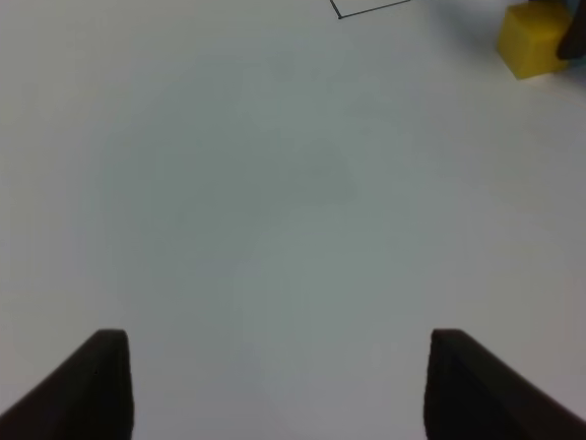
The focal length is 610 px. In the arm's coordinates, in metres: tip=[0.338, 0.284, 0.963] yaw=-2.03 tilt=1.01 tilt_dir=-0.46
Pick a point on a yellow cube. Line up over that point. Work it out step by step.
Yellow cube: pixel (535, 25)
Spot straight below the gripper: below the picture
Gap right in the picture ≈ 0.200 m
Gap up in the picture ≈ 0.321 m
Picture right, in the arm's axes = (cos(yaw), sin(yaw)) = (cos(-2.03), sin(-2.03)) = (-0.443, -0.896)
Picture up, in the arm's axes = (-sin(yaw), cos(yaw)) = (0.896, -0.443)
Move = gap right × picture right + gap up × picture up = 0.200 × (-0.443, -0.896) + 0.321 × (0.896, -0.443) = (0.199, -0.321) m
Goal = tip + move = (0.338, 0.284) + (0.199, -0.321) = (0.537, -0.037) m
Length of the move = √(0.199² + (-0.321)²) = 0.378 m
Lined up before moving (within 0.02 m)? 0.378 ≥ 0.02, so no
